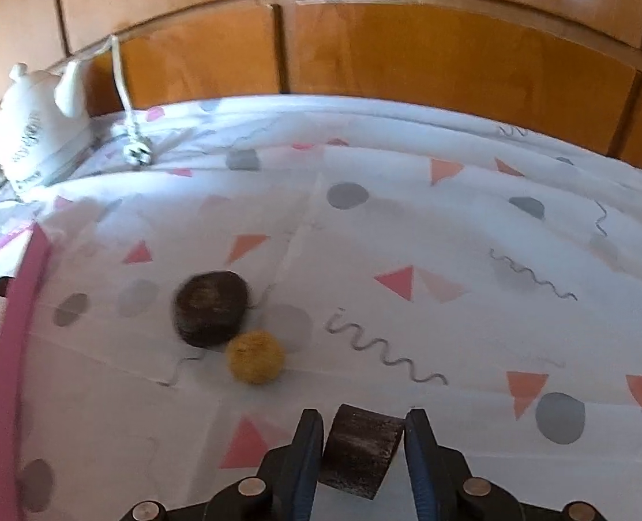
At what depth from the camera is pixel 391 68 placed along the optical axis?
330 mm

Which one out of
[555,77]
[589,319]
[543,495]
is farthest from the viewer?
[555,77]

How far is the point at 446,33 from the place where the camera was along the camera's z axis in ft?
0.935

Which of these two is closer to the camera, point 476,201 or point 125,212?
point 476,201

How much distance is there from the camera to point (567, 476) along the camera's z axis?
4.23 inches

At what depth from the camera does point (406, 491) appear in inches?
4.59

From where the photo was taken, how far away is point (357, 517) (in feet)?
0.362

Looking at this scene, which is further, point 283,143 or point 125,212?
point 283,143

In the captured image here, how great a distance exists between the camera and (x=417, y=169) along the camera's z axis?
24.9 cm

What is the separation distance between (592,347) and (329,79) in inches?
13.96

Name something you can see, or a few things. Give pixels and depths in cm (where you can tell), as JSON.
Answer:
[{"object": "bench", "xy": [486, 223], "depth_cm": 23.1}, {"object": "dark cut chunk", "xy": [362, 456], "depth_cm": 10.2}, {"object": "pink-rimmed tray", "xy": [16, 384]}]

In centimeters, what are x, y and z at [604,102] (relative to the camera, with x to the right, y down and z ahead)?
(28.4, -18.8, 25.8)

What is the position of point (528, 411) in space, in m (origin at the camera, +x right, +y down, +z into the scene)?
(0.098, 0.069, 0.135)

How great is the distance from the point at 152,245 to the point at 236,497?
8.34 inches

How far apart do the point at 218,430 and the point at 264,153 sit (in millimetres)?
213

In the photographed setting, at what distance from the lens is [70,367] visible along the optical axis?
0.545 feet

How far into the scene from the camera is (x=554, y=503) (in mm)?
100

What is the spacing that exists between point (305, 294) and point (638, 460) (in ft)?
0.682
